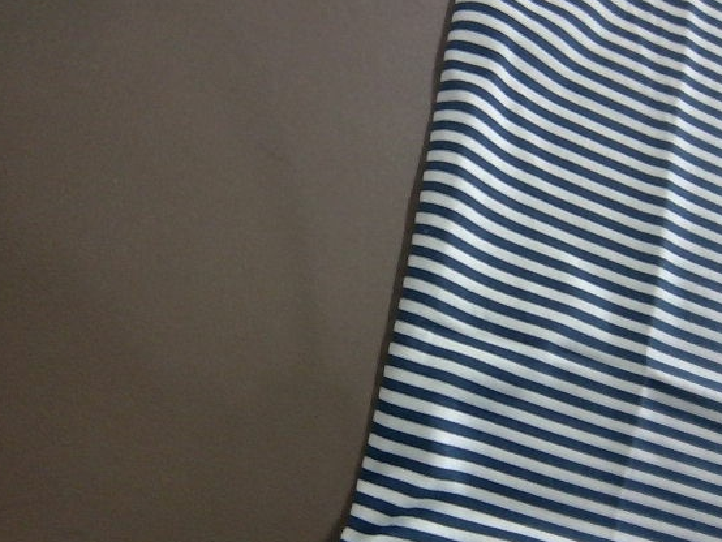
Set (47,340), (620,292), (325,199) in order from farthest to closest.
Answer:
(620,292)
(325,199)
(47,340)

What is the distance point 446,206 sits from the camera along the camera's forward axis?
6.91 inches

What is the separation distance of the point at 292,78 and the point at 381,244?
0.05 m

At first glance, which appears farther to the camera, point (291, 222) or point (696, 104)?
point (696, 104)

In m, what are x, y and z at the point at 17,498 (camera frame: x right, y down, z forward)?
(-0.083, 0.055, 0.145)

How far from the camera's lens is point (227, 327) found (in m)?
0.16

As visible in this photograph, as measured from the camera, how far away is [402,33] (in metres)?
0.18

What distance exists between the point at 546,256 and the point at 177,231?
10.9 cm

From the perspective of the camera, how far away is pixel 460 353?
17.6 centimetres

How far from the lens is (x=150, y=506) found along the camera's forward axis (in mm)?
152

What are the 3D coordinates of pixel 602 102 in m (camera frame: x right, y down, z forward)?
(0.078, -0.054, 0.197)

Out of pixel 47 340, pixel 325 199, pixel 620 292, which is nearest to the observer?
pixel 47 340

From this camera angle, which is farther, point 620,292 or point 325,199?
point 620,292

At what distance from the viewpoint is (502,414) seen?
0.587ft

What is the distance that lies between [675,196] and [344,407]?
12.8 cm

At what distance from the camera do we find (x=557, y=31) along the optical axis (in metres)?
0.19

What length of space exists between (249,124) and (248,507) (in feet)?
0.34

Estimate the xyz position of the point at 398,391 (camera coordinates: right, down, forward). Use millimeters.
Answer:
(10, 34, 170)

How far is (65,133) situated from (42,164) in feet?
0.03

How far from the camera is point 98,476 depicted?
150mm

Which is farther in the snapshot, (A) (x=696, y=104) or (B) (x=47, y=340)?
(A) (x=696, y=104)

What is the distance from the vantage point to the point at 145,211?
15.7 cm

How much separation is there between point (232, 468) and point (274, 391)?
0.02 meters
